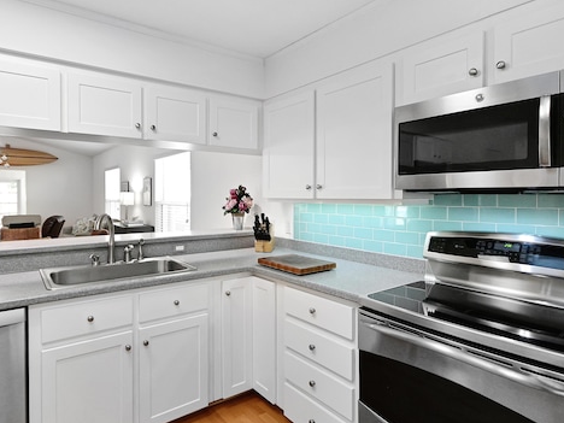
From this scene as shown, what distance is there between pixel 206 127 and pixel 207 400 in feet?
5.88

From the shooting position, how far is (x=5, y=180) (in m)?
7.08

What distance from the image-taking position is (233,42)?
240cm

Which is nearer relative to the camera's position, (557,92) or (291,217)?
(557,92)

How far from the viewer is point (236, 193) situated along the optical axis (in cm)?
289

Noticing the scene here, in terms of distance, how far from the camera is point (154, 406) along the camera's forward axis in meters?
1.86

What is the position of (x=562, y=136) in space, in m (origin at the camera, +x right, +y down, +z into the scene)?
(0.97, -0.26, 1.29)

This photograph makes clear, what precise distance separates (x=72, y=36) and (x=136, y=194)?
4.83 metres

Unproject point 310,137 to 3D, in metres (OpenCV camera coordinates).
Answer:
(0.18, -0.49, 2.29)

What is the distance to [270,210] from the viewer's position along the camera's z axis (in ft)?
10.00

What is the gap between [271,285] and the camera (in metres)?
2.12

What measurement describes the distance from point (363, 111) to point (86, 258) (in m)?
1.92

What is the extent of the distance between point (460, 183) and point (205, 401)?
183 cm

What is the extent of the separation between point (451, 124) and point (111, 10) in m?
1.95

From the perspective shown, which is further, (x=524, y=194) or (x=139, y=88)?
(x=139, y=88)

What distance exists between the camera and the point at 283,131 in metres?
2.52

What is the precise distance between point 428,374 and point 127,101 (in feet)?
6.97

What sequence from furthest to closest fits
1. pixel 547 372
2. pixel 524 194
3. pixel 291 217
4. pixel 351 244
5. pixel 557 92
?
pixel 291 217 → pixel 351 244 → pixel 524 194 → pixel 557 92 → pixel 547 372

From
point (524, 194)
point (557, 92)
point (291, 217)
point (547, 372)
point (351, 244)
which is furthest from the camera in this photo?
point (291, 217)

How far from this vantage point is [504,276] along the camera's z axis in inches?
65.1

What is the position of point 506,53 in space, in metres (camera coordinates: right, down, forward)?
(0.91, -0.65, 1.48)

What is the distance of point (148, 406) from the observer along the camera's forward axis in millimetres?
1834

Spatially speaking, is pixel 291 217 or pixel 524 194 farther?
pixel 291 217
